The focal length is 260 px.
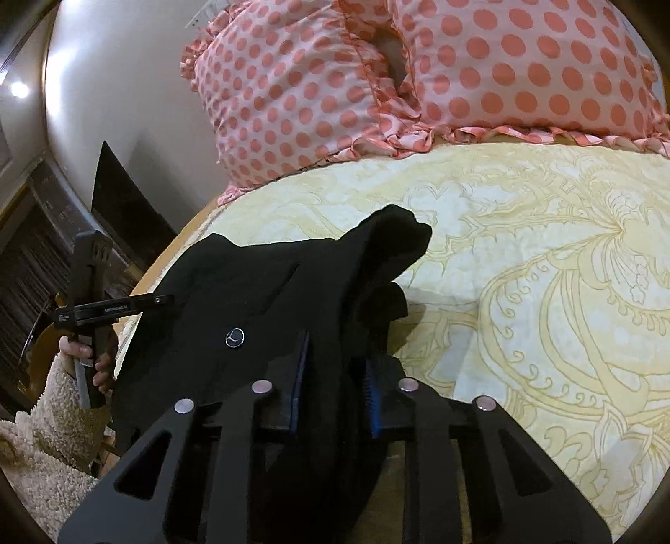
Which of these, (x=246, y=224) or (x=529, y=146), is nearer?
(x=529, y=146)

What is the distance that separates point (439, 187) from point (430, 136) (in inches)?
4.45

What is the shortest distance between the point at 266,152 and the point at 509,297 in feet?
1.53

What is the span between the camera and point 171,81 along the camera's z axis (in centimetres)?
51.7

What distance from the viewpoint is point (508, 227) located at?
0.15m

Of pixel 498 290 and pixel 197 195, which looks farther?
pixel 197 195

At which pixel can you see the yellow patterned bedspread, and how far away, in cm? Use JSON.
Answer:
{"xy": [524, 260], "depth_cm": 13.0}

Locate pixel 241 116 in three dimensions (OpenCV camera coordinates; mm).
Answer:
(-184, -310, 424)

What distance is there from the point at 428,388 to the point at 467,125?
1.048ft

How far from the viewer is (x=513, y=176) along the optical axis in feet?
0.60

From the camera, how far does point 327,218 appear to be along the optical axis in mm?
277

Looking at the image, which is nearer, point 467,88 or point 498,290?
point 498,290

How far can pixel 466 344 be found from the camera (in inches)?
4.63

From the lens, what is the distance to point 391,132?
1.026 ft

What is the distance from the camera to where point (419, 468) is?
45 mm

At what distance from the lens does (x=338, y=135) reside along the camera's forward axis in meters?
0.36

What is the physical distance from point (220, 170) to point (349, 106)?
59.2 centimetres

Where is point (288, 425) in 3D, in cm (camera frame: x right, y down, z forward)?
(-1.3, 4.3, 6.4)
